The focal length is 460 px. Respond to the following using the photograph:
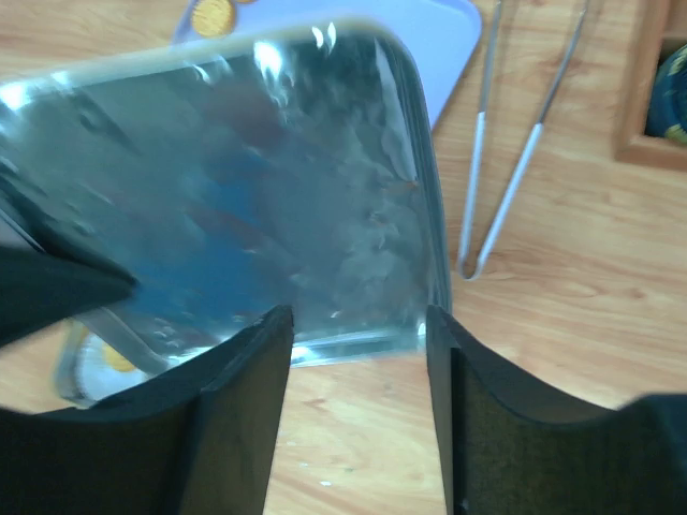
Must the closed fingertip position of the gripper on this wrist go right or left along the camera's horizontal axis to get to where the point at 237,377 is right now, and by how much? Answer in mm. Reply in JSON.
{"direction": "left", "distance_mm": 25}

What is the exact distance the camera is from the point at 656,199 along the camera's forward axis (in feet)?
1.189

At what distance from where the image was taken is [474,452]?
0.242ft

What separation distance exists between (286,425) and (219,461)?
378mm

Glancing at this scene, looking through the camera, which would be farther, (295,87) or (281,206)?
(281,206)

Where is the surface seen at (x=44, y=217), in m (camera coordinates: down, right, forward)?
(-0.017, -0.126, 0.203)

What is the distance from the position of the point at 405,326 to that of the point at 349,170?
105 mm

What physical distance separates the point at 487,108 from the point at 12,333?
1.256 ft

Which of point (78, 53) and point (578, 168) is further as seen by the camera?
point (78, 53)

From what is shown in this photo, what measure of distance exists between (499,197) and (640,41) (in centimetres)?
17.6

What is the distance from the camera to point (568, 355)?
1.215 ft

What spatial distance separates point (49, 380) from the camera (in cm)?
52.4

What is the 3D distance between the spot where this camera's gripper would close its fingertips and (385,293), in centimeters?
8.2

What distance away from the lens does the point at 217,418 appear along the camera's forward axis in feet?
0.263

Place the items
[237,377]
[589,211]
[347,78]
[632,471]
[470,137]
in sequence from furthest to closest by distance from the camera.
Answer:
1. [470,137]
2. [589,211]
3. [347,78]
4. [237,377]
5. [632,471]

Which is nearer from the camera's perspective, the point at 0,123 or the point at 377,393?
the point at 0,123

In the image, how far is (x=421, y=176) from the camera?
178 millimetres

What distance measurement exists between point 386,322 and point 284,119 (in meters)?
0.125

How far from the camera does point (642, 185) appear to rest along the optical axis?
1.204ft

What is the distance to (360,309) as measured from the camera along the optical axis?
0.239 m

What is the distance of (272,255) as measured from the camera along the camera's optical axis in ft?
0.702

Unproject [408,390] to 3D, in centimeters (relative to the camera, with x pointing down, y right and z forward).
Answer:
(11.8, 5.8, 40.7)

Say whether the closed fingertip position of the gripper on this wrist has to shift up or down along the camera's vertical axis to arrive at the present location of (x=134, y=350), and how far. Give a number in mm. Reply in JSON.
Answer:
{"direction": "down", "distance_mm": 34}

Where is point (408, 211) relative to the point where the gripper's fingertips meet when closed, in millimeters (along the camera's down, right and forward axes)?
(-38, 22, 42)

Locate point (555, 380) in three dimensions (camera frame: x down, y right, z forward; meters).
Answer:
(0.102, 0.177, 0.371)

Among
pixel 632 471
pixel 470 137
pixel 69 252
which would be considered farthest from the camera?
pixel 470 137

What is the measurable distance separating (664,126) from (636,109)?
0.029 metres
